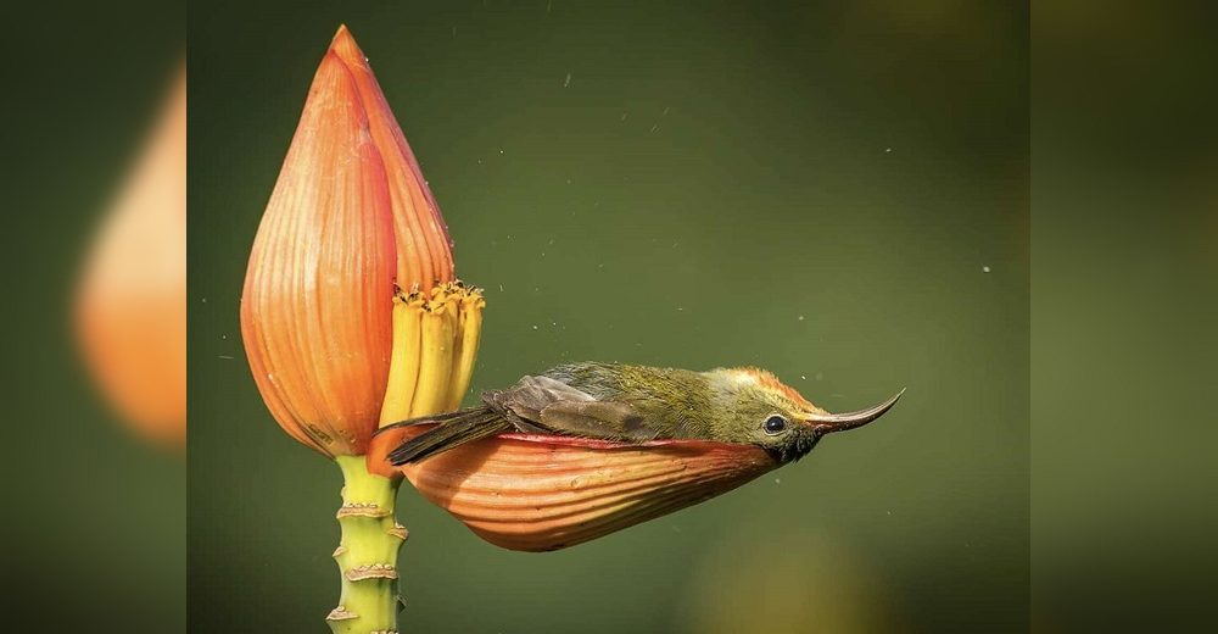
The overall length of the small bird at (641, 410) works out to 4.4 inches.
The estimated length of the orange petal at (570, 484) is 3.5 inches.
